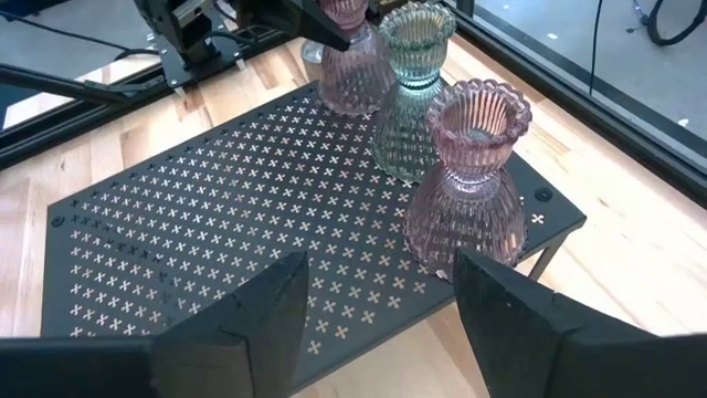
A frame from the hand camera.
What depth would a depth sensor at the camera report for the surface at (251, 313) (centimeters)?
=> 6.5
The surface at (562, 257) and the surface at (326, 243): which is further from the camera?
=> surface at (562, 257)
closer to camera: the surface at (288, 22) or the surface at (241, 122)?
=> surface at (288, 22)
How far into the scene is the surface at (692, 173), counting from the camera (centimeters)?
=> 33.5
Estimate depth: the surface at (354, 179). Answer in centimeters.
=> 24.9
